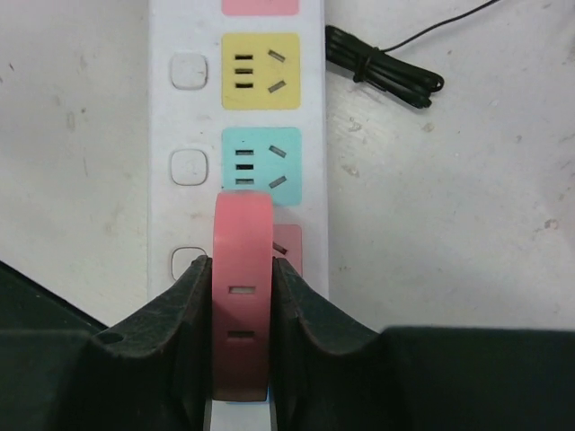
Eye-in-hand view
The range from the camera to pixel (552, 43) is 20.2 cm.
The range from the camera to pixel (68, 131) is 23.3 cm.
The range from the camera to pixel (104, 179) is 23.3 cm.
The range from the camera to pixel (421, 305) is 22.0 cm.
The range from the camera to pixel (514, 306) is 21.5 cm.
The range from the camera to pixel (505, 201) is 21.1 cm.
